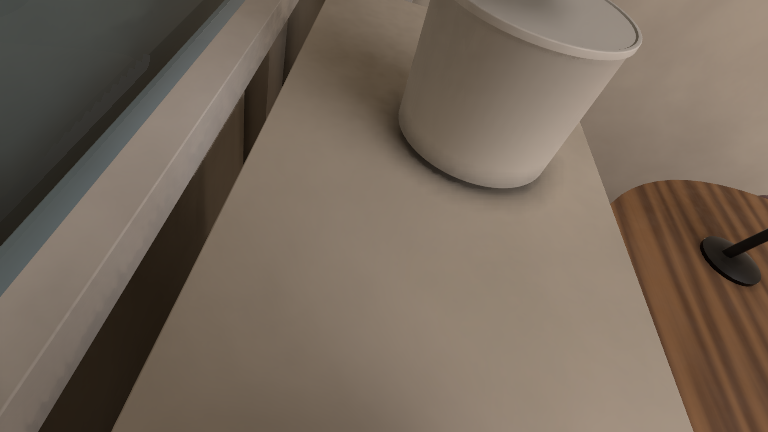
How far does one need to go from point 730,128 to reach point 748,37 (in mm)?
330

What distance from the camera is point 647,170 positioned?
1.66m

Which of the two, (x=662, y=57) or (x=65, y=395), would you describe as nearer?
(x=65, y=395)

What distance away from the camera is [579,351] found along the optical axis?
0.45 meters

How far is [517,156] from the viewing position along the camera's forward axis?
52.9cm

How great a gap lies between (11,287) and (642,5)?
1514 mm

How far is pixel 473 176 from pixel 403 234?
0.13 m

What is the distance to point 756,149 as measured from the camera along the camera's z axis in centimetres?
154.7

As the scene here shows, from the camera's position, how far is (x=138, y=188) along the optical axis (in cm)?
40.8

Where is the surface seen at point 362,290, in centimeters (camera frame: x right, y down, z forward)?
(-2.1, 7.3, 43.0)

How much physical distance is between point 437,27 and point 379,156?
0.17m

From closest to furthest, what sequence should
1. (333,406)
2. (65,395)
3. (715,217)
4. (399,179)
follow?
1. (333,406)
2. (399,179)
3. (65,395)
4. (715,217)

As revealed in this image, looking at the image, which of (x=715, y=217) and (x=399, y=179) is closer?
(x=399, y=179)

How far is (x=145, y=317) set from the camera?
98.8cm

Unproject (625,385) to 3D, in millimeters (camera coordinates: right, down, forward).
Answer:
(236, 166, 431)

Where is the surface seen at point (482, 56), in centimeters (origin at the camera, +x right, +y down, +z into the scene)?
(10.1, -16.4, 45.3)

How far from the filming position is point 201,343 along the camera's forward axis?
1.176 ft

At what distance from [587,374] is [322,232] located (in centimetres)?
29.8

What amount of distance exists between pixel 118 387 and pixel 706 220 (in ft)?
4.20

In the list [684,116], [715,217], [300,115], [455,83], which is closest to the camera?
[455,83]

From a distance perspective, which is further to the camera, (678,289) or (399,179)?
(678,289)

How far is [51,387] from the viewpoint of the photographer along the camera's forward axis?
321mm

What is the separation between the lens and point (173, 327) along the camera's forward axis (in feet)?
1.19
